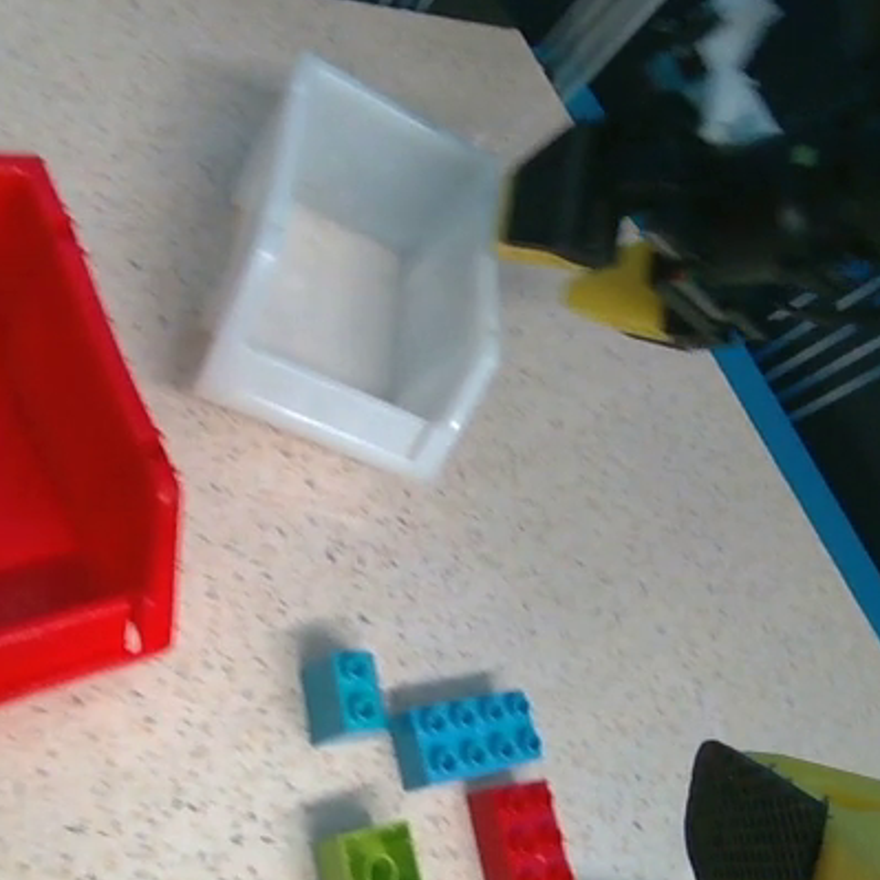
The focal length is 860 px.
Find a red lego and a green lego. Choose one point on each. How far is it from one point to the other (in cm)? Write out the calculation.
Red lego: at (528, 861), depth ≈ 35.1 cm
Green lego: at (373, 874), depth ≈ 32.1 cm
Difference across the image ≈ 6.6 cm
Depth difference = 35.1 - 32.1 = 3.0 cm
Distance = sqrt(difference across the image^2 + depth difference^2) = sqrt(6.6^2 + 3.0^2) = 7.2 cm
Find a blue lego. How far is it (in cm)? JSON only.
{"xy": [466, 735], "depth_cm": 36.2}
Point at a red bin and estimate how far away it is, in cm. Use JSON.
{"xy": [124, 526], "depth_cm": 29.6}
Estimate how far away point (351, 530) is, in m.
0.404
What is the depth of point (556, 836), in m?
0.357
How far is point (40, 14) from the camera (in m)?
0.455
